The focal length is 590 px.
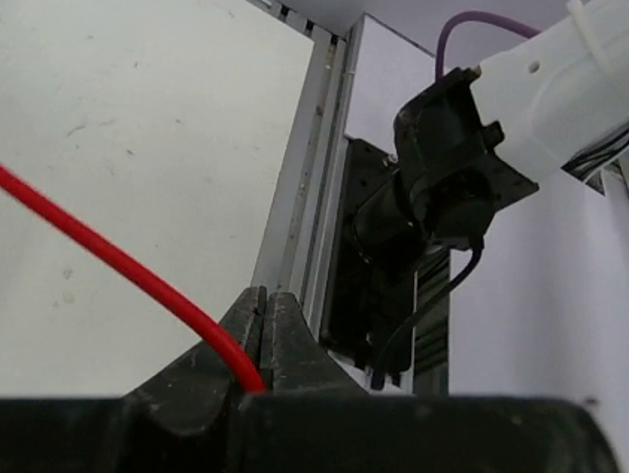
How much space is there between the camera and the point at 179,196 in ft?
1.282

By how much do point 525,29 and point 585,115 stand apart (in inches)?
9.79

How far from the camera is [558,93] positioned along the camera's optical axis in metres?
0.304

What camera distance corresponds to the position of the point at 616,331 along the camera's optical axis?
0.591 m

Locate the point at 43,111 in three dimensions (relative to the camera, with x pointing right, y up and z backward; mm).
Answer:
(-174, 81, -368)

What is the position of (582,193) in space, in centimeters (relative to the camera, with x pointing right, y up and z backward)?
(31.4, 5.1, -69.8)

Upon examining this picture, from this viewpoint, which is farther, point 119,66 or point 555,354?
point 555,354

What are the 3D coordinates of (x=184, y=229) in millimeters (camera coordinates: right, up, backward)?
(-85, 5, -380)

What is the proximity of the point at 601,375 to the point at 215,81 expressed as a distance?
1.417 feet

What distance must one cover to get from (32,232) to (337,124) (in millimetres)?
286

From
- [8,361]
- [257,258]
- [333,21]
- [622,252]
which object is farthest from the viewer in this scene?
[622,252]

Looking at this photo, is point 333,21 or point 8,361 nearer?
point 8,361

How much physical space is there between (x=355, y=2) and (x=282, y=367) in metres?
0.586

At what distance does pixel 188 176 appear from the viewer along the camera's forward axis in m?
0.403

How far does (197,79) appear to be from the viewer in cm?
45.6

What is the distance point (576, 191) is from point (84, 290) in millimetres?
576

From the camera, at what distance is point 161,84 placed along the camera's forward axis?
1.423ft

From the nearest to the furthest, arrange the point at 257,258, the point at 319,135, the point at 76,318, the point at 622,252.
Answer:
the point at 76,318
the point at 257,258
the point at 319,135
the point at 622,252

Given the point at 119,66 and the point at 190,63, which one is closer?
the point at 119,66

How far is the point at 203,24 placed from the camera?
1.618 feet

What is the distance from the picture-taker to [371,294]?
1.394ft

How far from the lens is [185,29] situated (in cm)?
47.8

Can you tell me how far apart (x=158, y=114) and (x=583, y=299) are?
0.442 m
